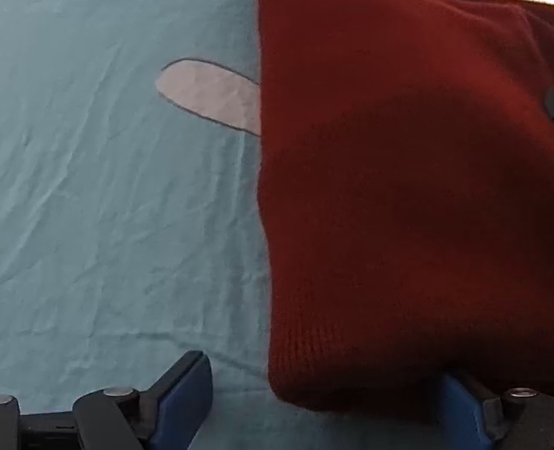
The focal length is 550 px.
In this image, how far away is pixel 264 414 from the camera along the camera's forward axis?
0.518ft

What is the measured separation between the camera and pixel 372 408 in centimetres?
16.4

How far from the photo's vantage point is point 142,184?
20.2cm

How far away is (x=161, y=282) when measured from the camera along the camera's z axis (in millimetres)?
178

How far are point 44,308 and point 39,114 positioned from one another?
8.9cm

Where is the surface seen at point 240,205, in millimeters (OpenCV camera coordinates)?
(-13, -7, 206)

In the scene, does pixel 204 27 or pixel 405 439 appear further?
pixel 204 27

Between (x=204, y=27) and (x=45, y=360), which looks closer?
(x=45, y=360)

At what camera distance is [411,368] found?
0.12 meters

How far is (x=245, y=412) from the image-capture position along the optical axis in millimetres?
157

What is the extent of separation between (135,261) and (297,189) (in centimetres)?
6.0

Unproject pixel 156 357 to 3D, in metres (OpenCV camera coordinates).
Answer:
(-0.036, 0.039, 0.161)

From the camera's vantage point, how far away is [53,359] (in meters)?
0.15

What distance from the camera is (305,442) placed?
6.09 inches

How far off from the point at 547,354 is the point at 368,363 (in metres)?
0.06

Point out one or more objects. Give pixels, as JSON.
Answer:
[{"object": "dark red knit garment", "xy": [433, 187]}]

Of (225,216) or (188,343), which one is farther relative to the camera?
(225,216)

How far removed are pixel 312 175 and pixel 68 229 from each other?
0.09 meters
